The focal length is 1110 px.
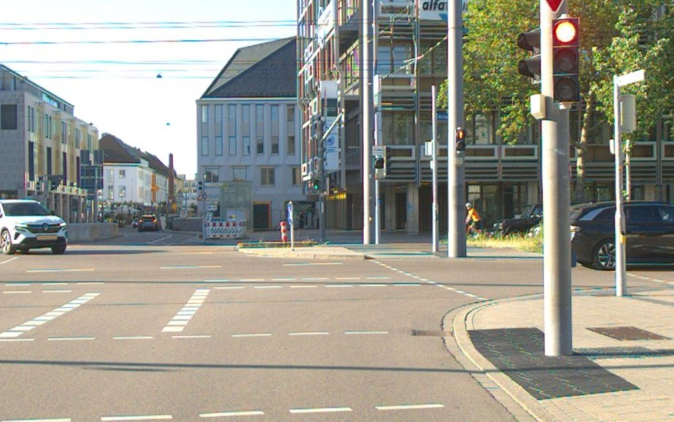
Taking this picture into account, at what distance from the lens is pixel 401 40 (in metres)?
66.9

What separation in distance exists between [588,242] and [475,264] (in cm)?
270

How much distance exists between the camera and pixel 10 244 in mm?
33096

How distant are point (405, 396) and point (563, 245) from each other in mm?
17173

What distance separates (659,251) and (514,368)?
16.2m

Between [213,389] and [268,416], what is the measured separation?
4.22ft

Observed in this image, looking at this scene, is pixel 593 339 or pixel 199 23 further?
pixel 199 23

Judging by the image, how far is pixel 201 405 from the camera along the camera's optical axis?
8.58 metres

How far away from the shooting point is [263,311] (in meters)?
15.8

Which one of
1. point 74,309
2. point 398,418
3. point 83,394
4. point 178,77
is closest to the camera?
point 398,418

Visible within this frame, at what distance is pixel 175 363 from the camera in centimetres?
1070

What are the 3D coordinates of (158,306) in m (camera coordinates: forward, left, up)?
(16.98, 2.75, -1.39)

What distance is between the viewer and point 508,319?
14631 mm

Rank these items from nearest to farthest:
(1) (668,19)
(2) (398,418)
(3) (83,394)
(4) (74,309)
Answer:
(2) (398,418) < (3) (83,394) < (4) (74,309) < (1) (668,19)

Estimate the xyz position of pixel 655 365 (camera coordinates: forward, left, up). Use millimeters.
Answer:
(10279, -2945, -1363)

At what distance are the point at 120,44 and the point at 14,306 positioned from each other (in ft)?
67.0

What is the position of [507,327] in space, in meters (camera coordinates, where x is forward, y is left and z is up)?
(13.79, -2.11, -1.38)

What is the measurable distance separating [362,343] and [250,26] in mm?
23152

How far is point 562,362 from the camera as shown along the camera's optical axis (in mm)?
10930

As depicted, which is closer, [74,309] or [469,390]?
[469,390]

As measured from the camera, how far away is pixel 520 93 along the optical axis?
6677cm

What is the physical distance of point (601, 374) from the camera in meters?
9.97

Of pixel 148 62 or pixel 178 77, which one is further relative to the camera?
pixel 178 77
